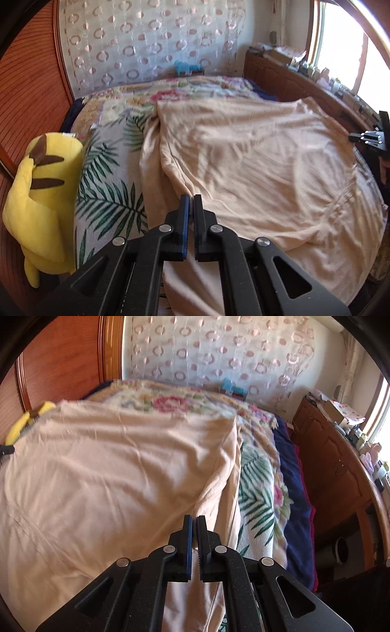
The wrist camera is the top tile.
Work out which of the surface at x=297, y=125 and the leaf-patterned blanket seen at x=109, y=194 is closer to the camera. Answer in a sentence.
Looking at the surface at x=297, y=125 and the leaf-patterned blanket seen at x=109, y=194, the camera sits closer to the leaf-patterned blanket seen at x=109, y=194.
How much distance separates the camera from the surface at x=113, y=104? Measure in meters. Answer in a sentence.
From the viewpoint of this photo, the surface at x=113, y=104 is 0.740 m away.
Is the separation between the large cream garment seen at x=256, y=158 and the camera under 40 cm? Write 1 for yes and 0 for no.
1
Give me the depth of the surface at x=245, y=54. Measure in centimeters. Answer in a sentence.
The surface at x=245, y=54 appears at a camera distance of 151.5 cm.
